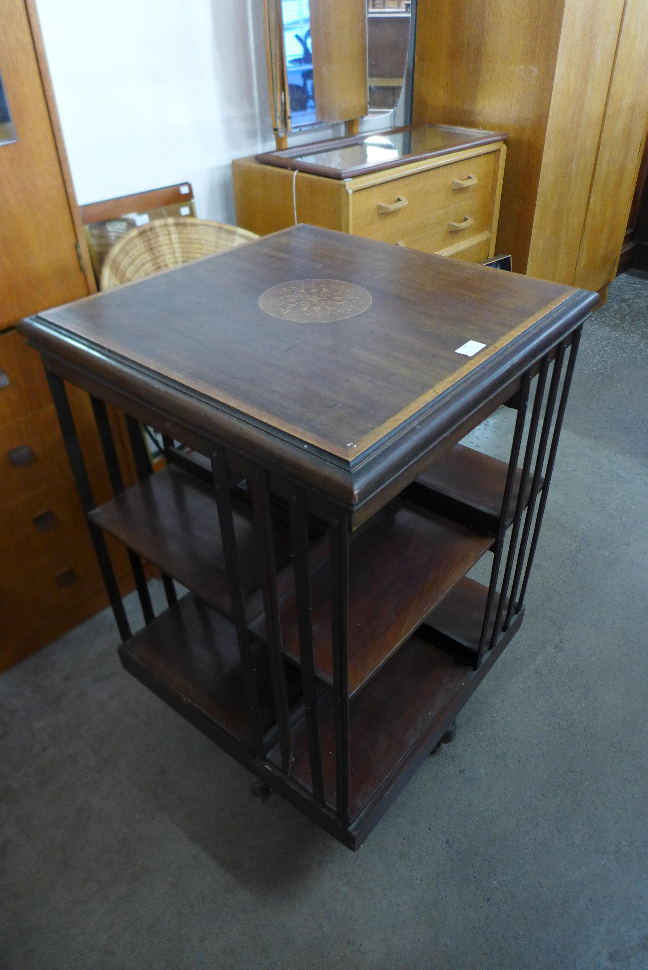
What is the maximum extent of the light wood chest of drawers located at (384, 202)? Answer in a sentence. The estimate for the length of the light wood chest of drawers located at (384, 202) is 68 cm.
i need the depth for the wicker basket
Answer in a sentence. From where the picture was taken, the wicker basket is about 193 cm away.
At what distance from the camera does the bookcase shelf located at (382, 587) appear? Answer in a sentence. The estimated depth of the bookcase shelf located at (382, 587) from the camera is 148 cm.
